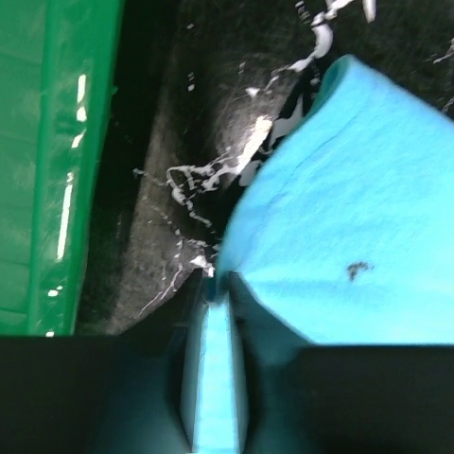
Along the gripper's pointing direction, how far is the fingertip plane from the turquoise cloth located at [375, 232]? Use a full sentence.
The gripper's remaining advance to be level with the turquoise cloth is 2.2 centimetres.

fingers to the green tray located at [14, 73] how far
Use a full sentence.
The gap from the gripper tips to the green tray is around 10.2 centimetres.

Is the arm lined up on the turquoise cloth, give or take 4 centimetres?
no

